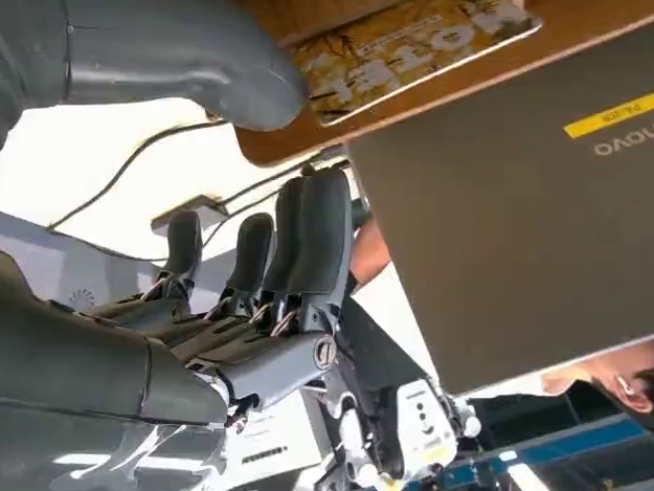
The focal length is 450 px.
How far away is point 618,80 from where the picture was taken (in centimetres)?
32.2

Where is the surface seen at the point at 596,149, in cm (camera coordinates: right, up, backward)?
(17.3, 6.2, -30.2)

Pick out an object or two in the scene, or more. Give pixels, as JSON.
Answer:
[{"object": "card", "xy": [405, 41]}]

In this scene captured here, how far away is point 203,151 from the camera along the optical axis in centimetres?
43.4

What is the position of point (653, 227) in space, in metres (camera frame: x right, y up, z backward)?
(0.184, 0.010, -0.267)

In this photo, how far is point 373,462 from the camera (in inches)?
73.20

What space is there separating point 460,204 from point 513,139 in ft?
0.207

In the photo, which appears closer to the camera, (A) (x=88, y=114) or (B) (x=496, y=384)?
(B) (x=496, y=384)

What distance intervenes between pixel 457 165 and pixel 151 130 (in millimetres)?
247

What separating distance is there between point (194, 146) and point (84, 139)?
0.321 feet

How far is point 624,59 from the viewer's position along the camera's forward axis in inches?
12.97

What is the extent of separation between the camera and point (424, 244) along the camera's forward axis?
302mm

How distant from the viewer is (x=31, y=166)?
0.355 meters

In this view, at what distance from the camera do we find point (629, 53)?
33.0cm

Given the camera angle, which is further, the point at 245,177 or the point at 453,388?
the point at 245,177

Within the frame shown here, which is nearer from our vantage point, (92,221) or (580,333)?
(580,333)

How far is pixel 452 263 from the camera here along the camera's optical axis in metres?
0.289

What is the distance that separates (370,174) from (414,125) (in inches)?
2.18
